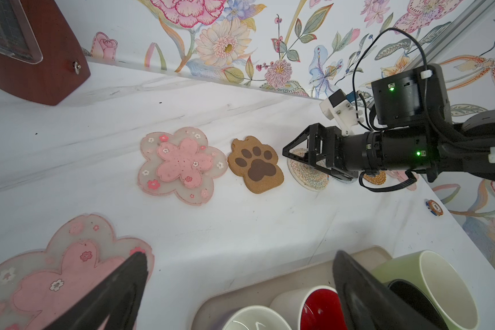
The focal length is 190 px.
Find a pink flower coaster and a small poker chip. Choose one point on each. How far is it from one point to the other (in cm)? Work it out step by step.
Pink flower coaster: pixel (183, 166), depth ≈ 33.5 cm
Small poker chip: pixel (434, 207), depth ≈ 51.1 cm
Offset in the image plane ≈ 62.7 cm
Depth offset = 51.1 - 33.5 = 17.6 cm
Straight-line distance = √(offset in the image plane² + depth offset²) = √(62.7² + 17.6²) = 65.1 cm
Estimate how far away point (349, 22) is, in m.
0.525
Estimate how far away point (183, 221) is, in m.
0.285
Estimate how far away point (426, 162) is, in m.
0.242
